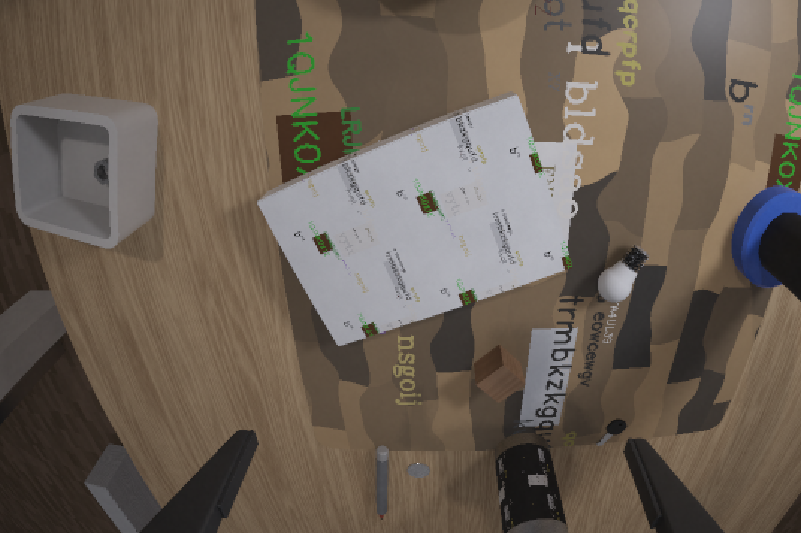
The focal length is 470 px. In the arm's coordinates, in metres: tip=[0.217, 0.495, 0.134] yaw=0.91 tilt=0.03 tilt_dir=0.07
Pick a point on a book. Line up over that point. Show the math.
Book: at (420, 221)
Spot straight below the gripper: (438, 199)
Offset right in the picture ≈ -0.011 m
Offset up in the picture ≈ -0.016 m
Picture right, in the arm's axes = (cos(yaw), sin(yaw)) = (cos(0.91), sin(0.91)) = (0.614, 0.790)
Picture up, in the arm's axes = (-sin(yaw), cos(yaw)) = (-0.790, 0.614)
Move = offset right × picture right + offset up × picture up = -0.011 × (0.614, 0.790) + (-0.016) × (-0.790, 0.614) = (0.006, -0.019) m
Target = tip + move = (0.217, 0.495) + (0.006, -0.019) = (0.223, 0.476) m
Distance to move = √(0.006² + (-0.019)²) = 0.01992 m
Lined up already (within 0.02 m)? 0.01992 < 0.02, so yes
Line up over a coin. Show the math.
Coin: at (419, 469)
Spot straight below the gripper: (438, 199)
Offset right in the picture ≈ -0.017 m
Offset up in the picture ≈ -0.298 m
Picture right, in the arm's axes = (cos(yaw), sin(yaw)) = (cos(0.91), sin(0.91)) = (0.614, 0.790)
Picture up, in the arm's axes = (-sin(yaw), cos(yaw)) = (-0.790, 0.614)
Move = offset right × picture right + offset up × picture up = -0.017 × (0.614, 0.790) + (-0.298) × (-0.790, 0.614) = (0.225, -0.196) m
Target = tip + move = (0.217, 0.495) + (0.225, -0.196) = (0.442, 0.299) m
Distance to move = √(0.225² + (-0.196)²) = 0.298 m
Lined up already (within 0.02 m)? 0.298 ≥ 0.02, so no
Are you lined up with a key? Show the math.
Key: at (613, 430)
Spot straight below the gripper: (438, 199)
Offset right in the picture ≈ 0.180 m
Offset up in the picture ≈ -0.245 m
Picture right, in the arm's axes = (cos(yaw), sin(yaw)) = (cos(0.91), sin(0.91)) = (0.614, 0.790)
Picture up, in the arm's axes = (-sin(yaw), cos(yaw)) = (-0.790, 0.614)
Move = offset right × picture right + offset up × picture up = 0.180 × (0.614, 0.790) + (-0.245) × (-0.790, 0.614) = (0.304, -0.008) m
Target = tip + move = (0.217, 0.495) + (0.304, -0.008) = (0.521, 0.487) m
Distance to move = √(0.304² + (-0.008)²) = 0.304 m
Lined up (within 0.02 m)? 0.304 ≥ 0.02, so no
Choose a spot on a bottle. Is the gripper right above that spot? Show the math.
Bottle: at (528, 485)
Spot straight below the gripper: (438, 199)
Offset right in the picture ≈ 0.082 m
Offset up in the picture ≈ -0.244 m
Picture right, in the arm's axes = (cos(yaw), sin(yaw)) = (cos(0.91), sin(0.91)) = (0.614, 0.790)
Picture up, in the arm's axes = (-sin(yaw), cos(yaw)) = (-0.790, 0.614)
Move = offset right × picture right + offset up × picture up = 0.082 × (0.614, 0.790) + (-0.244) × (-0.790, 0.614) = (0.243, -0.085) m
Target = tip + move = (0.217, 0.495) + (0.243, -0.085) = (0.460, 0.410) m
Distance to move = √(0.243² + (-0.085)²) = 0.257 m
Lined up (within 0.02 m)? 0.257 ≥ 0.02, so no
